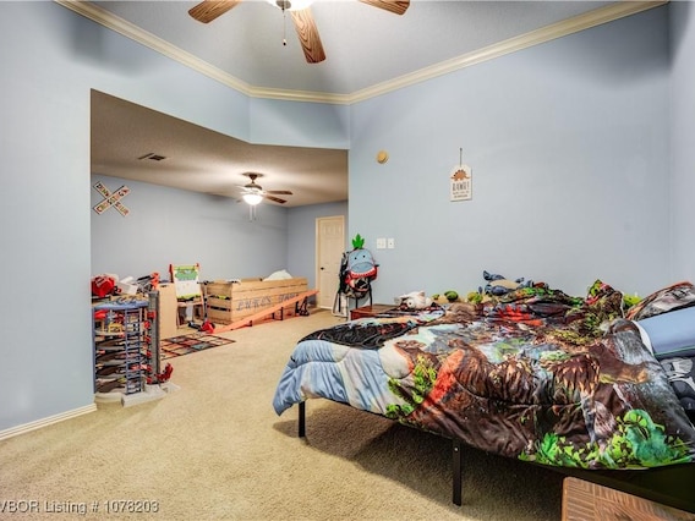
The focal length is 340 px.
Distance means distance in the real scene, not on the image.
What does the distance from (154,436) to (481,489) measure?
6.05 ft

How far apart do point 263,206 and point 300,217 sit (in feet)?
2.71

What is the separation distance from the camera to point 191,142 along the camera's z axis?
3676 mm

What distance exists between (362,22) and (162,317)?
13.7 ft

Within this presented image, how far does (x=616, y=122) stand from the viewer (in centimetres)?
247

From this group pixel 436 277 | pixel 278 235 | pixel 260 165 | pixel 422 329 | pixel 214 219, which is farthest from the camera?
pixel 278 235

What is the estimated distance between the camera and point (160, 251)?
5.70m

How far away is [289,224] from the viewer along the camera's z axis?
25.7 ft

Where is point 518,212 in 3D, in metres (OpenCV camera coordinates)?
(1.46, -0.41, 2.87)

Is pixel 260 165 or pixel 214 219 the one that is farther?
pixel 214 219

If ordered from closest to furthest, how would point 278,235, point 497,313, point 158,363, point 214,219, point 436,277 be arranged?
point 497,313 < point 158,363 < point 436,277 < point 214,219 < point 278,235

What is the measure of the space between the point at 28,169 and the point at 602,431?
3210 mm

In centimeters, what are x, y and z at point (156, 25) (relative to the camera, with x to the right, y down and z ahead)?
(-145, -179, 266)

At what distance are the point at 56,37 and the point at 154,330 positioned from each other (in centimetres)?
211

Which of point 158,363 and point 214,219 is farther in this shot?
point 214,219

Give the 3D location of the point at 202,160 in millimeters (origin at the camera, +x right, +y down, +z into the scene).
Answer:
(-1793, -1240, 4329)

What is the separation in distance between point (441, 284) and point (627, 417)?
225cm

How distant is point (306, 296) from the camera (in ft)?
20.7

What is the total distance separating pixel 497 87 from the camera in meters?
2.97

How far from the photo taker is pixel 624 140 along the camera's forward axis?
244cm

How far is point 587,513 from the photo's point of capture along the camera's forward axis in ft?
2.84

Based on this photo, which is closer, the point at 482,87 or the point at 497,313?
the point at 497,313

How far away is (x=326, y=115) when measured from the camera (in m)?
3.87
